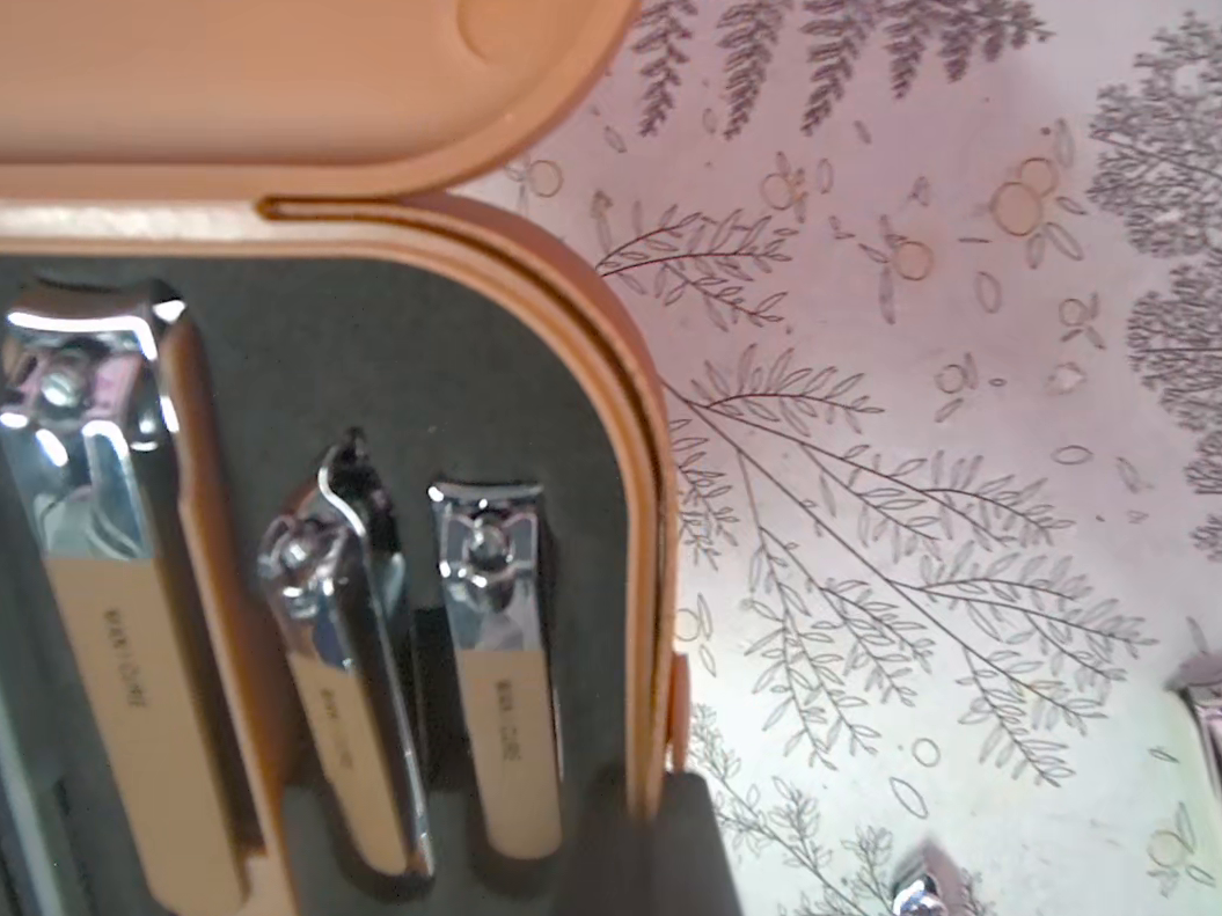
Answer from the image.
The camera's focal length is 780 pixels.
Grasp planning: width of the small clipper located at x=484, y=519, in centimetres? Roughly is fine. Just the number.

1

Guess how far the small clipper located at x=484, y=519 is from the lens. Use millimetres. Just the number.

89

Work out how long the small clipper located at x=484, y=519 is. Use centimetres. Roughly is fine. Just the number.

5

